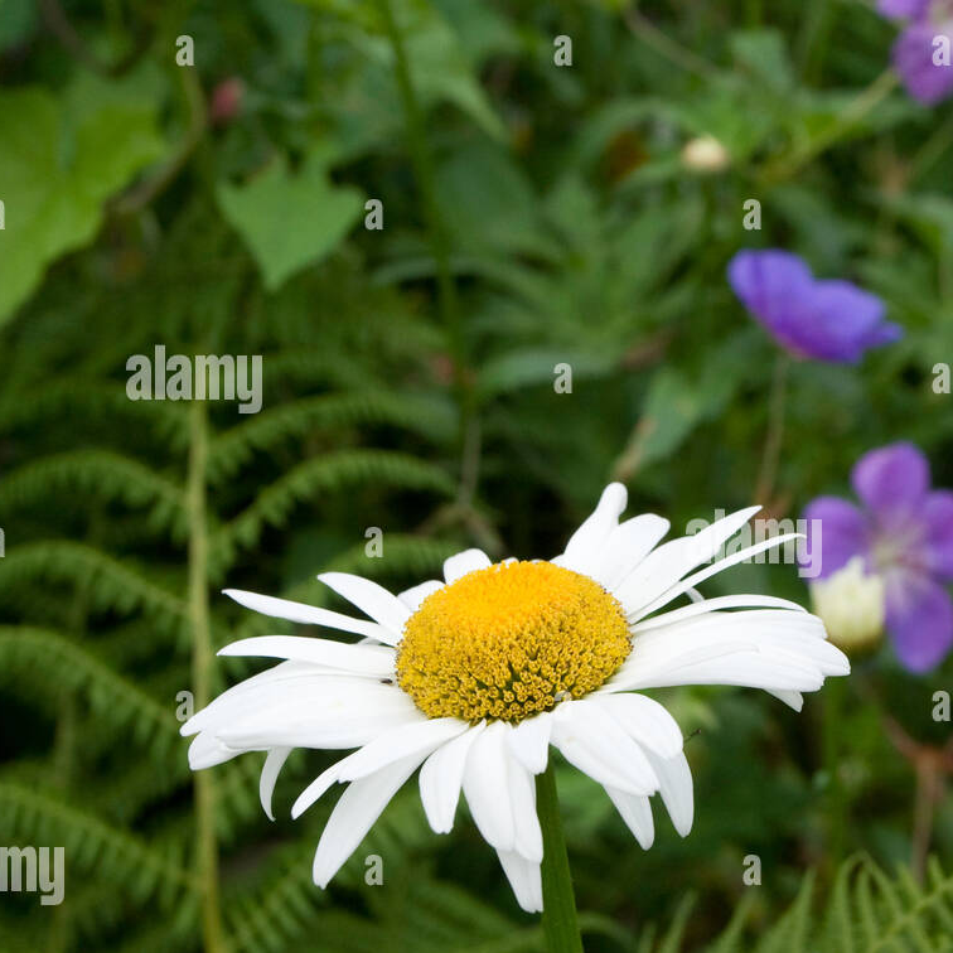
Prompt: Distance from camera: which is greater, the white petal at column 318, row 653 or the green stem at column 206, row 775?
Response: Of the white petal at column 318, row 653 and the green stem at column 206, row 775, the more distant from the viewpoint is the green stem.

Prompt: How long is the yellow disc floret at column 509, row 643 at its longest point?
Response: The maximum extent of the yellow disc floret at column 509, row 643 is roughly 2.5 centimeters.

